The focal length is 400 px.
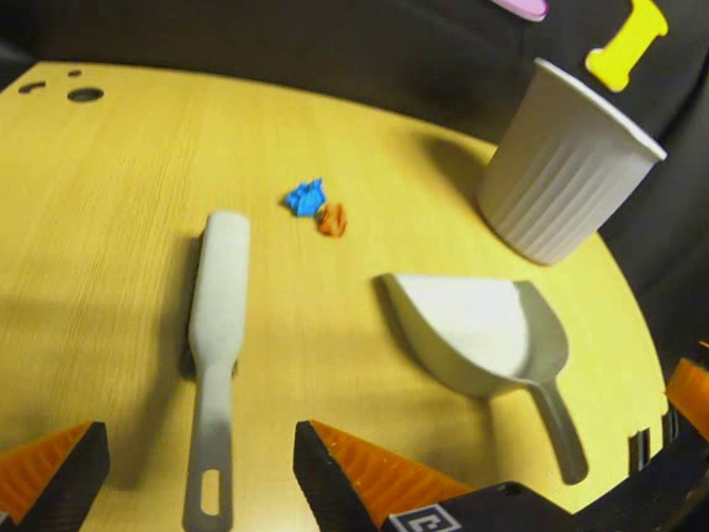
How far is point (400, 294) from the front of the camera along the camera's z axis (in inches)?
13.57

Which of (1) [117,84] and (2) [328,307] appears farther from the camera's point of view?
(1) [117,84]

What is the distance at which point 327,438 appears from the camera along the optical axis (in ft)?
0.432

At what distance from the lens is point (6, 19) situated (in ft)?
0.995

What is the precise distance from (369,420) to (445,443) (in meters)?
0.075

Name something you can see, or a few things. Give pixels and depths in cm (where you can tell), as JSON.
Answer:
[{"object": "dustpan", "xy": [479, 333], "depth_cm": 37.7}, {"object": "orange scrap", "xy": [332, 220], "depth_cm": 39.1}, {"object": "small broom", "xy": [216, 343], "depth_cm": 20.7}, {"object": "ribbed garbage bin", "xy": [561, 170]}]

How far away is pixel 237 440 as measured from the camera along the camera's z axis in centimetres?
22.5

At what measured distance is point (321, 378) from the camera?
0.281 metres

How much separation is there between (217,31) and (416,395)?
1.881ft

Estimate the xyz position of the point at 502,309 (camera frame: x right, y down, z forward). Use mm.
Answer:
(167, 52, 412)

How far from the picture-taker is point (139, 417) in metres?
0.205

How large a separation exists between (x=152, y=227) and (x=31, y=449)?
0.844ft

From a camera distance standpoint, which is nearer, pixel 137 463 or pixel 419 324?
pixel 137 463

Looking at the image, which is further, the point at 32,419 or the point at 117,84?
the point at 117,84

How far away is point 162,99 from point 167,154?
0.150 m

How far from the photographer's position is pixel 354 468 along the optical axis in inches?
4.48

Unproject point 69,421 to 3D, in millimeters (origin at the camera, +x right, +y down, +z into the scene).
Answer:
(-164, 116, 180)

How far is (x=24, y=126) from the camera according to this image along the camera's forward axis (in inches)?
12.40
